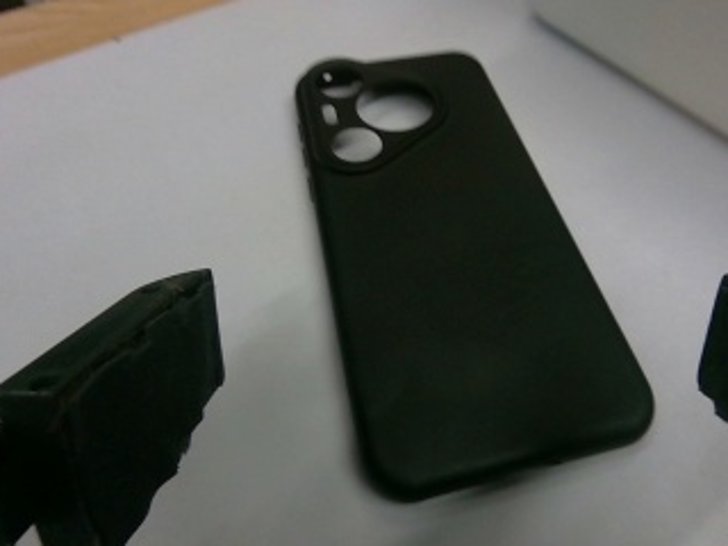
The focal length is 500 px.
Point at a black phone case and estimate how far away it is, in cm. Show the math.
Pixel: (467, 260)
Edges: (330, 292), (565, 228)
Apparent size = sqrt((565 - 330)**2 + (292 - 228)**2) = 244 px
True size ~ 7.5 cm
Depth = focal length * true size / apparent size = 500 * 7.5 / 244 = 15.4 cm
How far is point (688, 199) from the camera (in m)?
0.177
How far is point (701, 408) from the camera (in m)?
0.135
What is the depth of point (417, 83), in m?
0.192
